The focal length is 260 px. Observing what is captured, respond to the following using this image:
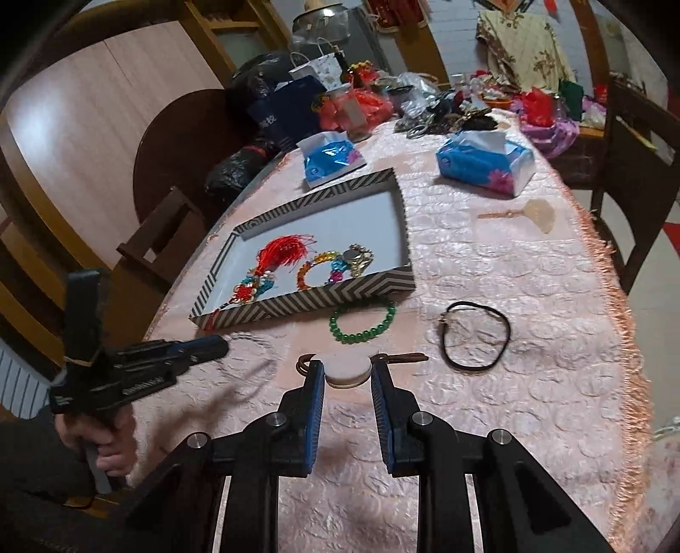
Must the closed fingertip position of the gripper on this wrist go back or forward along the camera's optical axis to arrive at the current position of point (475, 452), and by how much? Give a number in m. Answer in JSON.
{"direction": "back", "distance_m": 0.065}

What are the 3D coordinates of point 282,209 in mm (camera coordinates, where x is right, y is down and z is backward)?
(-108, -168, -448)

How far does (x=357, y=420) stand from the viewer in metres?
0.205

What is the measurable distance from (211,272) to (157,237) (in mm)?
666

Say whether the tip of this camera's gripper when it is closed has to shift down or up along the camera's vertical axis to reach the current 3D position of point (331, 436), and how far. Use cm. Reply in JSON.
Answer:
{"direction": "down", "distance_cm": 7.8}

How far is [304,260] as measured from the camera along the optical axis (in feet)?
1.218

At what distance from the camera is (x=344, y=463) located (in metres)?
0.185

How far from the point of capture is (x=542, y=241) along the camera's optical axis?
0.735 ft

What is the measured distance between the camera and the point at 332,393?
230 millimetres

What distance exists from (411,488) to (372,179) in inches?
16.15

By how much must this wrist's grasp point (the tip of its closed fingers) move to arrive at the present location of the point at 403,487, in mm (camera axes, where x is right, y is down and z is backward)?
(44, 100, -26)

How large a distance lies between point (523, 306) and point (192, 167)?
138.2 cm

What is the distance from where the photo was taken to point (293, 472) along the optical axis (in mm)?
64

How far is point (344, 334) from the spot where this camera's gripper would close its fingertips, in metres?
0.134

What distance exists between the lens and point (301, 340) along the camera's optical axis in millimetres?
285

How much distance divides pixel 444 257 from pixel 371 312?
0.102 meters

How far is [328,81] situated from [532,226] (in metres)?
1.013

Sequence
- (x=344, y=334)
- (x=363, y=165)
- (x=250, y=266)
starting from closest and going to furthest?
(x=344, y=334) → (x=250, y=266) → (x=363, y=165)

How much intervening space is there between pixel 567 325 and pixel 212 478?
26.1 cm

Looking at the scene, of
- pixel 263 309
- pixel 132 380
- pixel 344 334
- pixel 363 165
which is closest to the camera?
pixel 132 380

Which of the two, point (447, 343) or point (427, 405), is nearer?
point (427, 405)

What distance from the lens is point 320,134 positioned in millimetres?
478

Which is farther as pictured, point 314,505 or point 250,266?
point 250,266

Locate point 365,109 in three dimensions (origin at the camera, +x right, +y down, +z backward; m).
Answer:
(0.069, -0.549, -0.601)

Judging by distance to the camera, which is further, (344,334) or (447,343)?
(344,334)

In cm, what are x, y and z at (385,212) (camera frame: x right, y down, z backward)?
(6.4, -13.0, -36.2)

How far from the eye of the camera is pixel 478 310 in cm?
21.7
